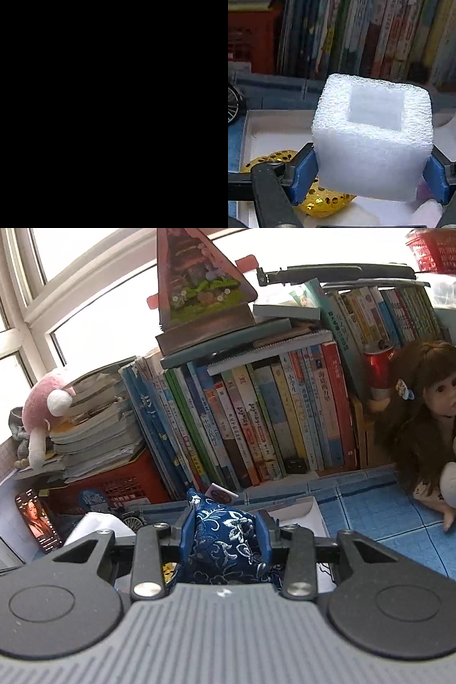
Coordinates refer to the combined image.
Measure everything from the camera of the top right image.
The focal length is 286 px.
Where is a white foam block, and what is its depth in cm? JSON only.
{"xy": [373, 135], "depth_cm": 12.2}
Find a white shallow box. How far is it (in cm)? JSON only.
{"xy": [251, 122], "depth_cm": 33.2}
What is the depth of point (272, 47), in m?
0.39
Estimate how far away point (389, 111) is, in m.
0.14
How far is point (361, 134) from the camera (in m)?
0.12
